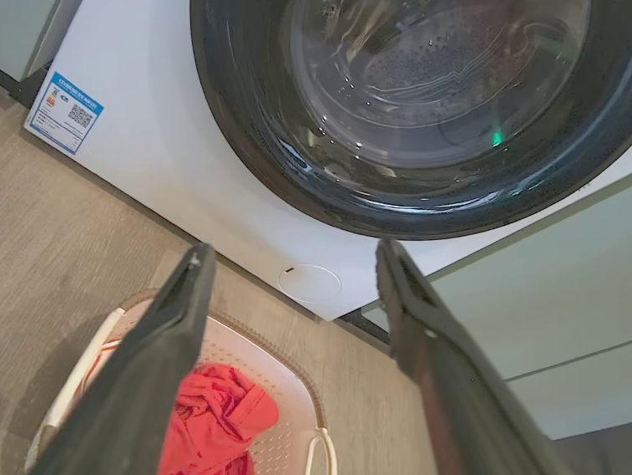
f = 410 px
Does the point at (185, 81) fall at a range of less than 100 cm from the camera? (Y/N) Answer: Y
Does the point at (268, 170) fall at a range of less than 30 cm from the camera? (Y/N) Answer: N
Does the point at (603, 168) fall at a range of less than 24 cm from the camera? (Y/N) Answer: N
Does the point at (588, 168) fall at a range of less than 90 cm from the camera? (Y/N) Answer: Y
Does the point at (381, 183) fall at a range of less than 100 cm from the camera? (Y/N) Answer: Y
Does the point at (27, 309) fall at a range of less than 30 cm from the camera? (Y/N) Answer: N
